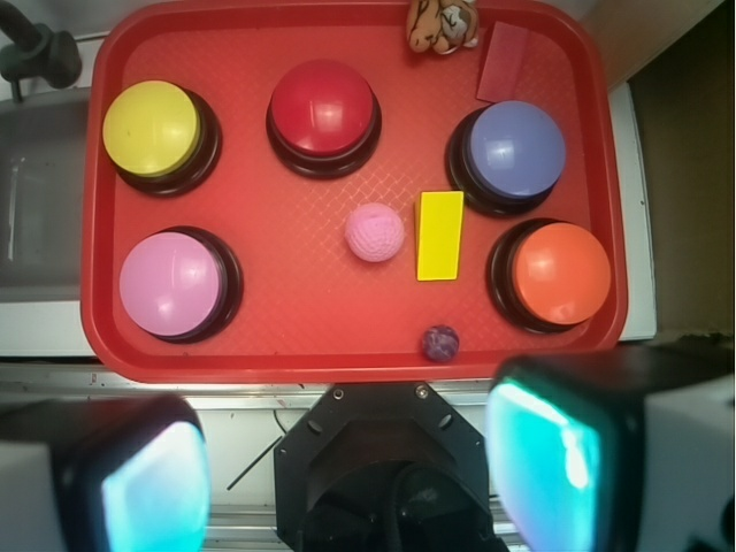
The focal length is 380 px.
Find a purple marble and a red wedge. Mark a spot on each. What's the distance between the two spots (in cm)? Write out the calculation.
Purple marble: at (441, 342), depth ≈ 26.3 cm
Red wedge: at (503, 61), depth ≈ 29.1 cm
Gap across the image ≈ 22.5 cm
Depth gap = 29.1 − 26.3 = 2.8 cm
Straight-line distance = √(gap across the image² + depth gap²) = √(22.5² + 2.8²) = 22.7 cm
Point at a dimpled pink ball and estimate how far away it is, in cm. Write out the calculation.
Position in the image: (376, 234)
Edges: (344, 232), (405, 232)
Size in the image = 405 − 344 = 61 px
Real size ≈ 4.1 cm
Distance from the camera = focal length × real size ÷ size in the image = 380 × 4.1 ÷ 61 = 25.5 cm
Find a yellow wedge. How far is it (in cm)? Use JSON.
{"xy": [441, 234], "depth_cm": 26.8}
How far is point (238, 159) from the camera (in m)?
0.285
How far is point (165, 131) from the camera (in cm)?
25.4
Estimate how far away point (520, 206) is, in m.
0.271
